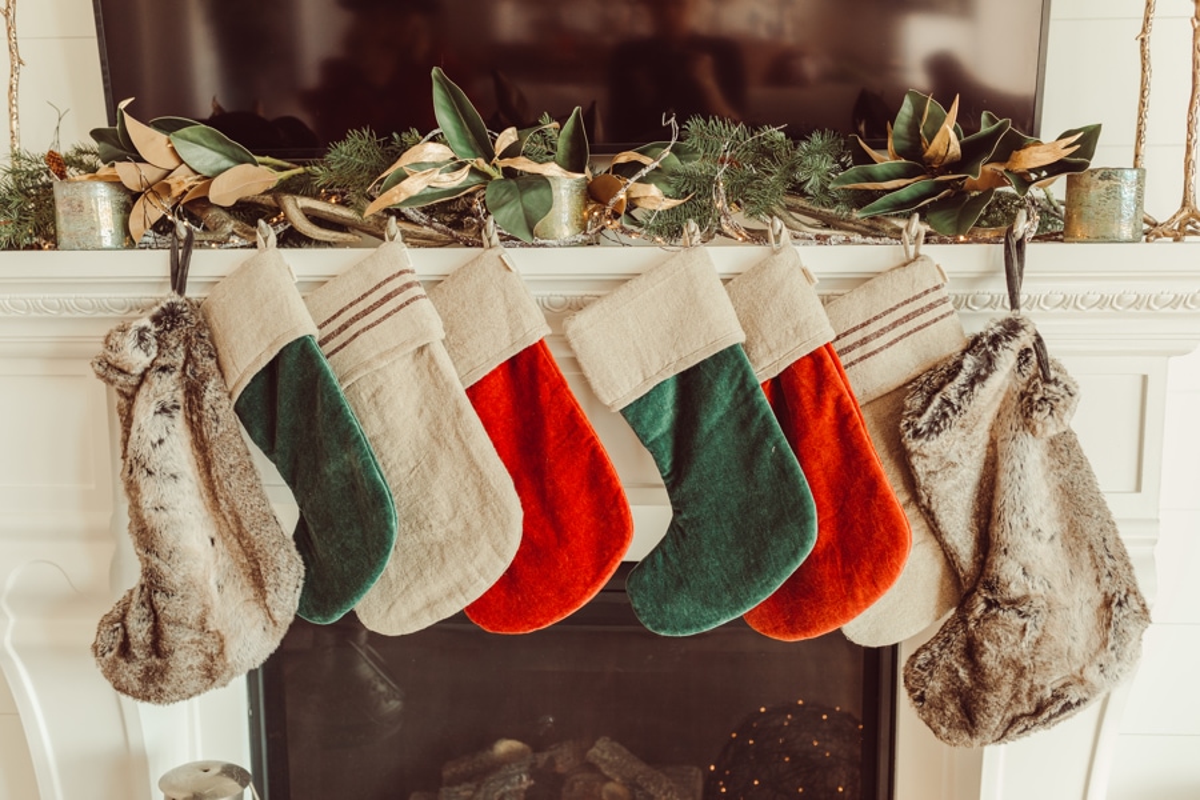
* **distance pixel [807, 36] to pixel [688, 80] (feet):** 0.5
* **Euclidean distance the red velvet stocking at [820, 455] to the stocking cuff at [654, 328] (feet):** 0.8
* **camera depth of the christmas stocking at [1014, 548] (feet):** 4.1
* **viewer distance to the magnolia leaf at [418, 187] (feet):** 4.2
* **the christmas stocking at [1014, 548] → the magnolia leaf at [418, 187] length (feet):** 2.6
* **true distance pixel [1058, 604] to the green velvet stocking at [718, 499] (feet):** 1.3
